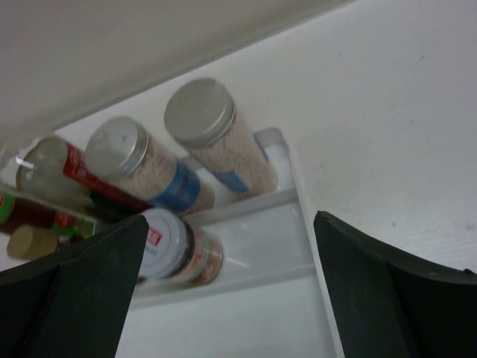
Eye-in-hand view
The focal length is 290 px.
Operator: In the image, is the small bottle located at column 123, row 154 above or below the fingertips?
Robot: Above.
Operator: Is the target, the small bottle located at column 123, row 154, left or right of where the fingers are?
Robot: Left.
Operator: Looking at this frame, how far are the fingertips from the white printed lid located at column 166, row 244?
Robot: 12.4 cm.
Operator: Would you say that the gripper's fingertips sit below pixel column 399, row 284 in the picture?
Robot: No.
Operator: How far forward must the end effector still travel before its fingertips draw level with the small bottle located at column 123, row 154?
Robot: 9.0 cm.
